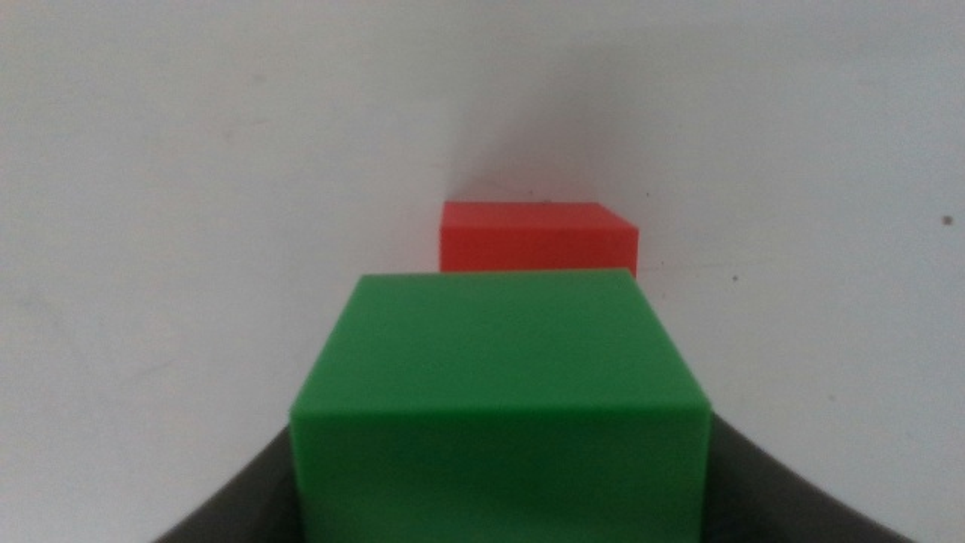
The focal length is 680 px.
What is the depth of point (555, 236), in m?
0.164
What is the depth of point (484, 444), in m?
0.089
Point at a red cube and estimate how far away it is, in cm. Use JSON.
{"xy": [498, 234], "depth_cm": 16.2}
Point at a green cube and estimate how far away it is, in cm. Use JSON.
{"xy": [501, 409], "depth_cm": 8.8}
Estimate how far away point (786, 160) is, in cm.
20.5
